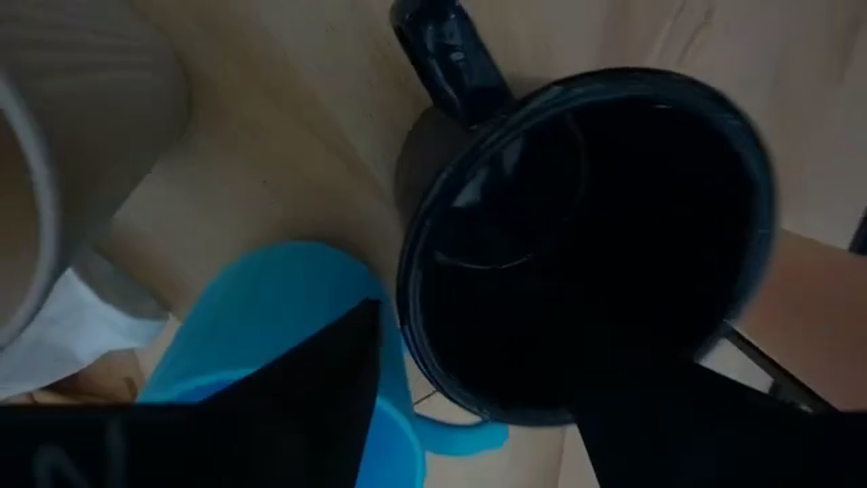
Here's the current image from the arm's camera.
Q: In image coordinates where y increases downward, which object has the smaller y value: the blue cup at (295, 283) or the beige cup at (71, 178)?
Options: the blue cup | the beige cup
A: the beige cup
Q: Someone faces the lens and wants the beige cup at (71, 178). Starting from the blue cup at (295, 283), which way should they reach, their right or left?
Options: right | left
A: right
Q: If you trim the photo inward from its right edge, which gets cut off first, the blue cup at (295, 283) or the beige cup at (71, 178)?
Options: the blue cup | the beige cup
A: the blue cup
